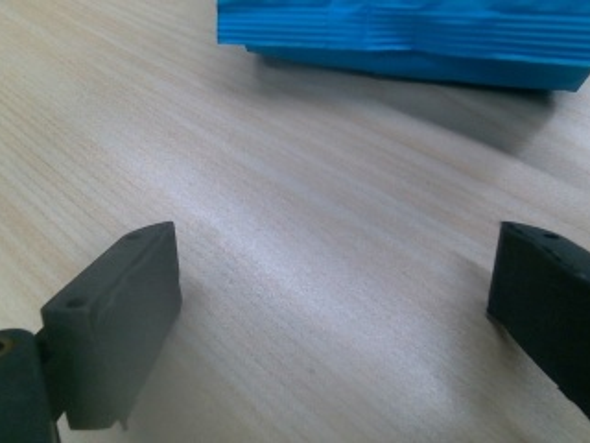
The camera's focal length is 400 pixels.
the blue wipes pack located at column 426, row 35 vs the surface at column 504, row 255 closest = surface at column 504, row 255
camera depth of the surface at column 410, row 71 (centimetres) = 13.1
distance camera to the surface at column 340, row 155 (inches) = 4.9
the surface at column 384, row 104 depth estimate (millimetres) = 135
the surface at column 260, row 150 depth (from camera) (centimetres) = 12.7
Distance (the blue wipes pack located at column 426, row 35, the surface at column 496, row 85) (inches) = 1.6
